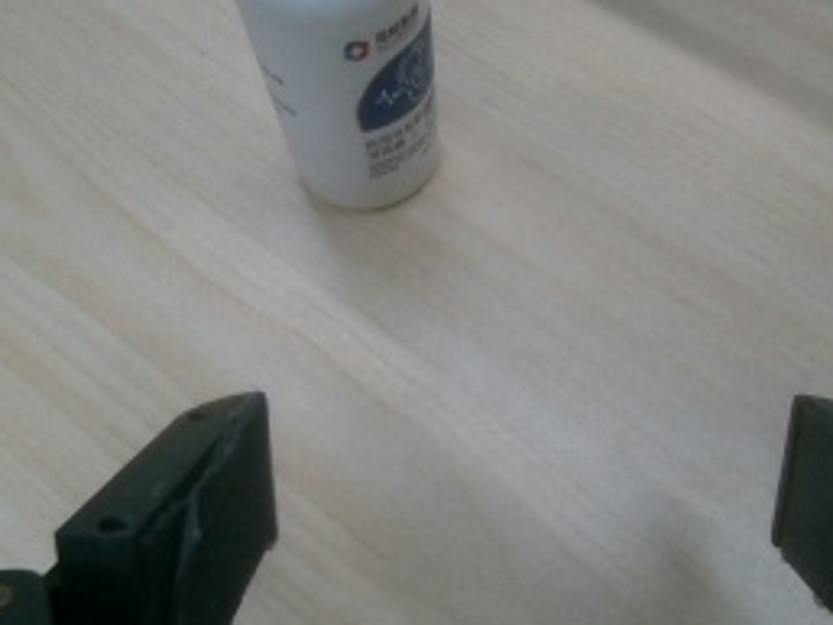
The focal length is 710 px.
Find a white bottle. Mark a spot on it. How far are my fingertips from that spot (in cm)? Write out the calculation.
Where the fingertips would meet: at (514, 426), depth ≈ 11.2 cm
White bottle: at (341, 46), depth ≈ 10.6 cm
Ahead = object depth − fingertip depth = 10.6 − 11.2 = -0.6 cm
Right of the fingertips ≈ -2.6 cm
Down from the fingertips ≈ -5.8 cm
Distance = √(ahead² + right² + down²) = √((-0.6)² + (-2.6)² + (-5.8)²) = 6.4 cm
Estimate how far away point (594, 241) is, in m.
0.14
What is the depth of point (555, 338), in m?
0.13
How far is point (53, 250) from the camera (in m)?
0.14
